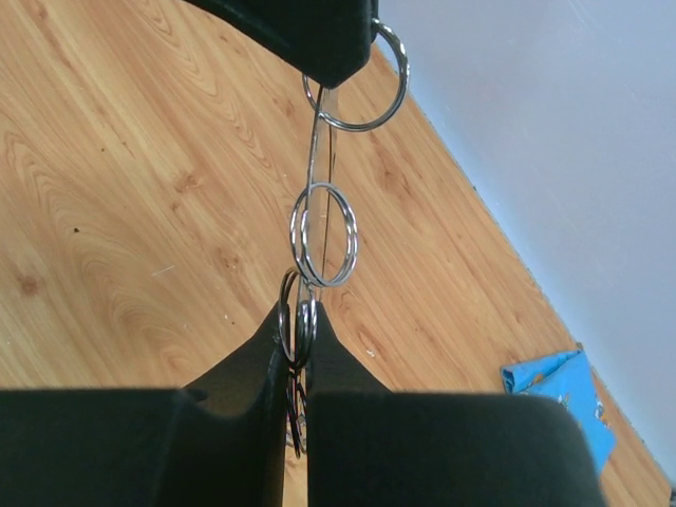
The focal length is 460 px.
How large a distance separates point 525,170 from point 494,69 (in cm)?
15.6

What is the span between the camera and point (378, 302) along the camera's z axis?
53.8cm

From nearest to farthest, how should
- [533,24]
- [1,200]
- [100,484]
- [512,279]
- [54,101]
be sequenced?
[100,484], [1,200], [54,101], [533,24], [512,279]

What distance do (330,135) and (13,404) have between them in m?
0.575

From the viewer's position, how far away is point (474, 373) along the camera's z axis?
59.0 centimetres

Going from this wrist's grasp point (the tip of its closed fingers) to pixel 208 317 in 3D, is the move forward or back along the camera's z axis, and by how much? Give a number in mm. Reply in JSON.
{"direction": "forward", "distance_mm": 266}

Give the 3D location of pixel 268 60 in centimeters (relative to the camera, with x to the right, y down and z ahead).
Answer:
(-8.8, -24.5, 57.2)

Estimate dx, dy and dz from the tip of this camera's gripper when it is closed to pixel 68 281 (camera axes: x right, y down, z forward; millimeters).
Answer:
(-206, 4, 208)

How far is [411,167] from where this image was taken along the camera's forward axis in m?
0.661

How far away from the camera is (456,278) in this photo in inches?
24.96

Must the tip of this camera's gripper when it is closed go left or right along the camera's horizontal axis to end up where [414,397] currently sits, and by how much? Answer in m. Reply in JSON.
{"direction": "right", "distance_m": 0.018}

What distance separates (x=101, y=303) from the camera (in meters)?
0.366

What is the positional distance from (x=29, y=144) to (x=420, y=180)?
48.1cm

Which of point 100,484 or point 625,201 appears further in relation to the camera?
point 625,201

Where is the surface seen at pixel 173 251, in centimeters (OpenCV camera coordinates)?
(-15.3, -0.1, 41.6)

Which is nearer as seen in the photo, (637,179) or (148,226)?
(148,226)

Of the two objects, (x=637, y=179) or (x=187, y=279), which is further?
(x=637, y=179)

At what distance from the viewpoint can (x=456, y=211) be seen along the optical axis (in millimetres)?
686

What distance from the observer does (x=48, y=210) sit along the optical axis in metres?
0.366

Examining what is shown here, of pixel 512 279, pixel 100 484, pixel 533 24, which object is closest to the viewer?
pixel 100 484

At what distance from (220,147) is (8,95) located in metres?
0.192

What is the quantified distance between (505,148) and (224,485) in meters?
0.725

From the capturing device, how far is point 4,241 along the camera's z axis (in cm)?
34.1

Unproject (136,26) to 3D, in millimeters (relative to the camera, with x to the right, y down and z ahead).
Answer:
(-217, -244, 476)

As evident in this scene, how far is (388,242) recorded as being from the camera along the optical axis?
58.2 cm

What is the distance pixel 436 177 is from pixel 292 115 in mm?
247

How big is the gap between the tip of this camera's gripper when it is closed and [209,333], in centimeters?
28.6
